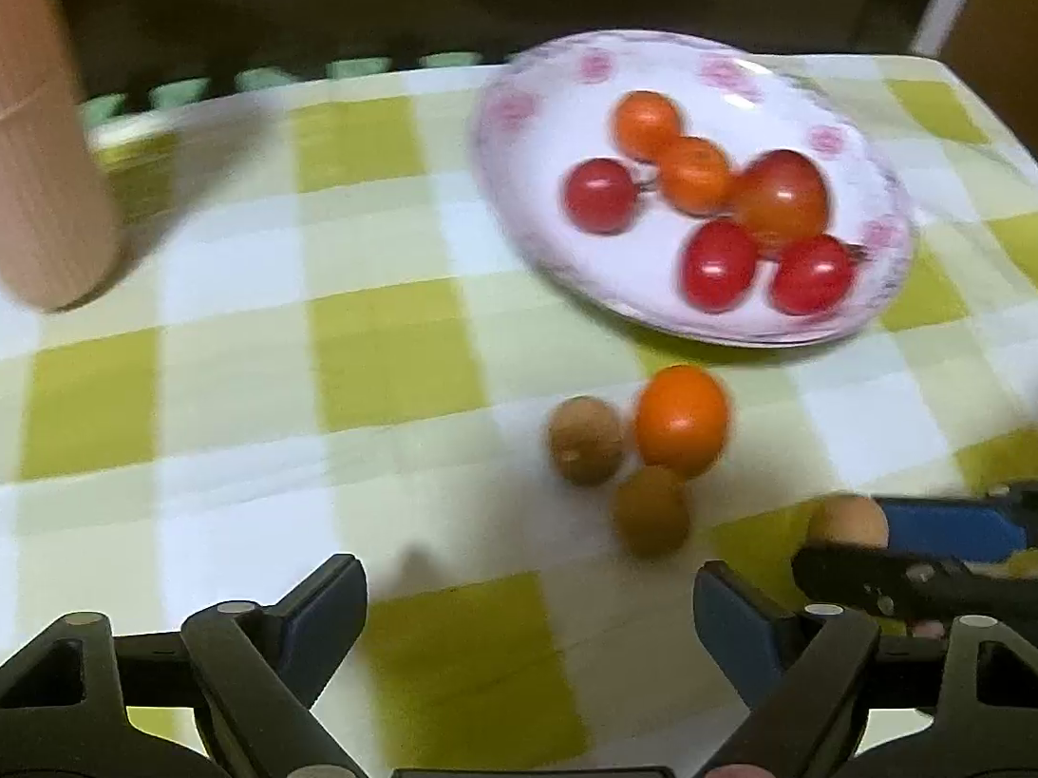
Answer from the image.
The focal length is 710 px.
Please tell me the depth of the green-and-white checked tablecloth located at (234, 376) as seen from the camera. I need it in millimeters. 223 millimeters
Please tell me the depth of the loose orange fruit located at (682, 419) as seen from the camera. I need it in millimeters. 208 millimeters
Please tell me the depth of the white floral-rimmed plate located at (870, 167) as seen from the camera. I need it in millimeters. 274 millimeters
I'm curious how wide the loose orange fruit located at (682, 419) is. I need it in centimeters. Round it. 3 centimeters
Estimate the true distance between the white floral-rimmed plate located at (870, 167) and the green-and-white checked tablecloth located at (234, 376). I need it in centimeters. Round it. 27 centimeters
